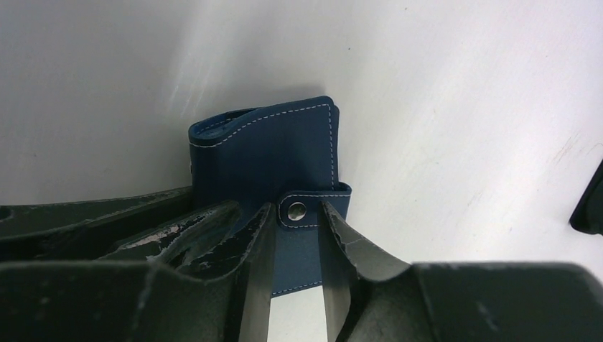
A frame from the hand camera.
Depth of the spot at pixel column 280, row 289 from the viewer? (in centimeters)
The depth of the spot at pixel column 280, row 289 is 16.7cm.

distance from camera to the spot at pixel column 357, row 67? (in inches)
In this image, the depth of the spot at pixel column 357, row 67 is roughly 6.0in.

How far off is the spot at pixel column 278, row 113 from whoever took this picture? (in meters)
The camera sees the spot at pixel column 278, row 113 at a depth of 0.137m.

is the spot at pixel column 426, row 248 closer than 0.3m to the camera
yes

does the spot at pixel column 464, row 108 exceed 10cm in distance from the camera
yes

